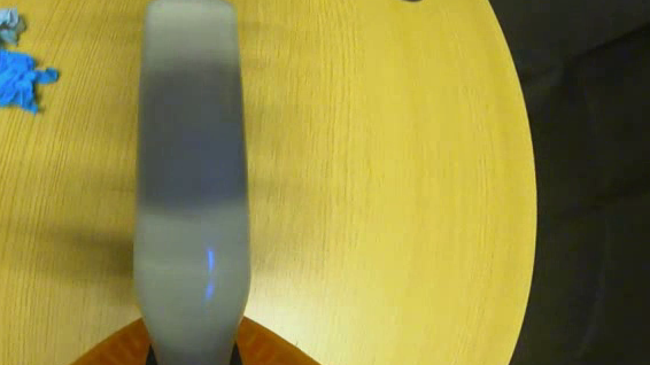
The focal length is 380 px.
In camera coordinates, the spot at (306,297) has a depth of 23 cm.
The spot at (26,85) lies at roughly 17 cm from the camera.
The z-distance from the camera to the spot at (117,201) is 20 cm.
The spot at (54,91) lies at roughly 19 cm from the camera.
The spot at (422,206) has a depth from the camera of 28 cm.
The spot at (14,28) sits 18 cm from the camera.
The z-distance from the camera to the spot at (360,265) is 25 cm.
